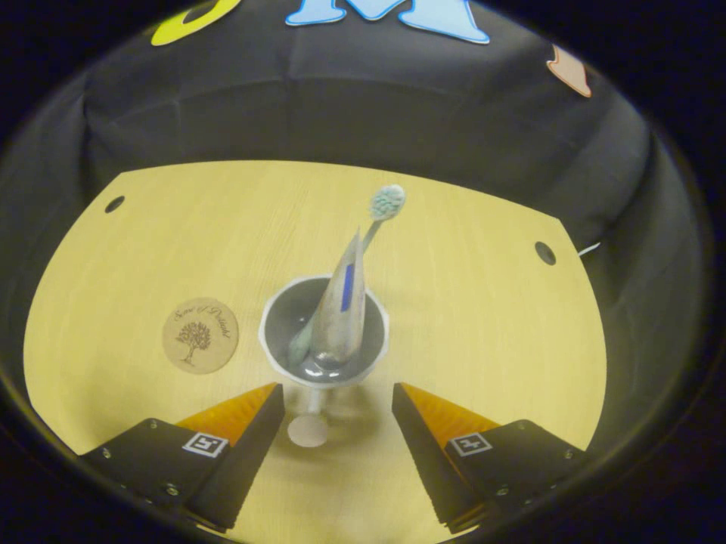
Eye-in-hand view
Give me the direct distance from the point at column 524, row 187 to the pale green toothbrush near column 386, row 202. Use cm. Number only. 48.8
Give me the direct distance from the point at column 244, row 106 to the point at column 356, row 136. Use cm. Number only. 24.1
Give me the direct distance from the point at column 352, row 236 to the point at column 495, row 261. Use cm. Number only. 19.9
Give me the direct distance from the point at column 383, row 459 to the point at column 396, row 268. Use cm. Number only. 22.3
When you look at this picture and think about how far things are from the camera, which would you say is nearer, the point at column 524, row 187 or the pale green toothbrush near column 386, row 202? pale green toothbrush near column 386, row 202
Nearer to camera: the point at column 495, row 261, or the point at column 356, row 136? point at column 495, row 261
